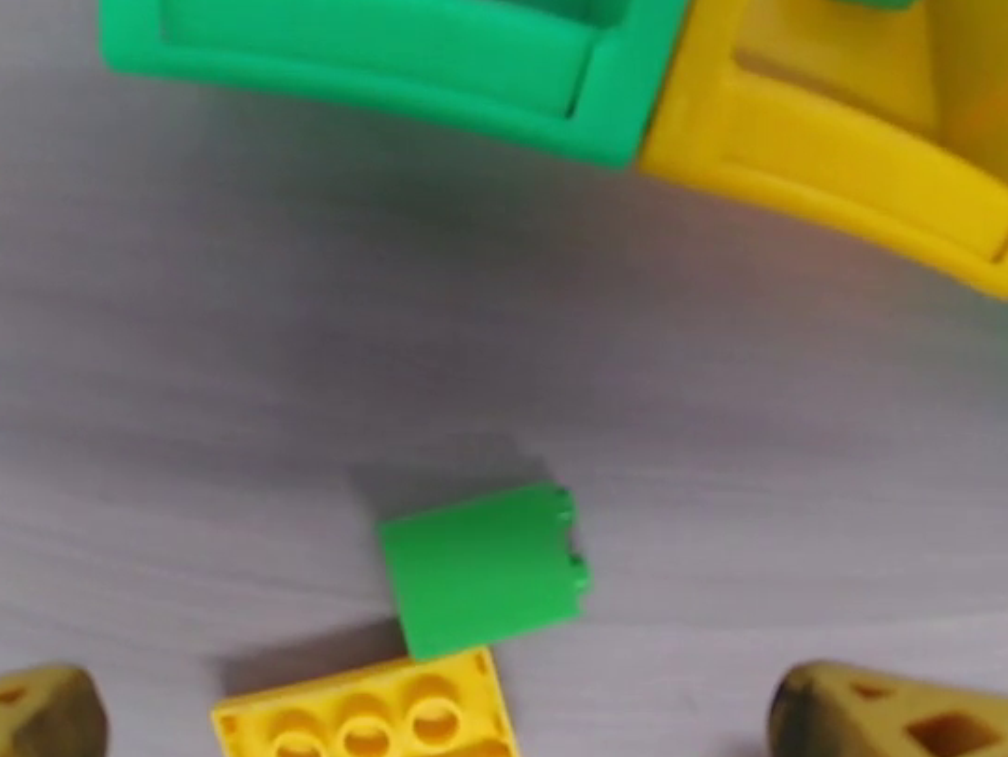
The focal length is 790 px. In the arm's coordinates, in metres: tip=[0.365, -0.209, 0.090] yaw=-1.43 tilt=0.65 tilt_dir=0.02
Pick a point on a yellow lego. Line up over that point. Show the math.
Yellow lego: pixel (397, 731)
Where the gripper would land: (400, 626)
Offset right in the picture ~ 0.000 m
Offset up in the picture ~ -0.026 m
Picture right, in the arm's axes = (cos(yaw), sin(yaw)) = (cos(-1.43), sin(-1.43)) = (0.140, -0.990)
Picture up, in the arm's axes = (-sin(yaw), cos(yaw)) = (0.990, 0.140)
Move = offset right * picture right + offset up * picture up = 0.000 * (0.140, -0.990) + (-0.026) * (0.990, 0.140) = (-0.026, -0.004) m
Target = tip + move = (0.365, -0.209) + (-0.026, -0.004) = (0.339, -0.213) m
Length of the move = sqrt((-0.026)**2 + (-0.004)**2) = 0.026 m
Lined up already (within 0.02 m)? 0.026 >= 0.02, so no
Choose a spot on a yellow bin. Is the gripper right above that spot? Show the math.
Yellow bin: pixel (947, 129)
Where the gripper would land: (400, 626)
Offset right in the picture ~ 0.168 m
Offset up in the picture ~ 0.131 m
Picture right, in the arm's axes = (cos(yaw), sin(yaw)) = (cos(-1.43), sin(-1.43)) = (0.140, -0.990)
Picture up, in the arm's axes = (-sin(yaw), cos(yaw)) = (0.990, 0.140)
Move = offset right * picture right + offset up * picture up = 0.168 * (0.140, -0.990) + 0.131 * (0.990, 0.140) = (0.153, -0.148) m
Target = tip + move = (0.365, -0.209) + (0.153, -0.148) = (0.518, -0.357) m
Length of the move = sqrt(0.153**2 + (-0.148)**2) = 0.213 m
Lined up (within 0.02 m)? 0.213 >= 0.02, so no
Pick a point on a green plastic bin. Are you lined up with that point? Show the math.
Green plastic bin: pixel (517, 13)
Where the gripper would land: (400, 626)
Offset right in the picture ~ 0.020 m
Offset up in the picture ~ 0.121 m
Picture right, in the arm's axes = (cos(yaw), sin(yaw)) = (cos(-1.43), sin(-1.43)) = (0.140, -0.990)
Picture up, in the arm's axes = (-sin(yaw), cos(yaw)) = (0.990, 0.140)
Move = offset right * picture right + offset up * picture up = 0.020 * (0.140, -0.990) + 0.121 * (0.990, 0.140) = (0.123, -0.003) m
Target = tip + move = (0.365, -0.209) + (0.123, -0.003) = (0.488, -0.212) m
Length of the move = sqrt(0.123**2 + (-0.003)**2) = 0.123 m
Lined up (within 0.02 m)? 0.123 >= 0.02, so no
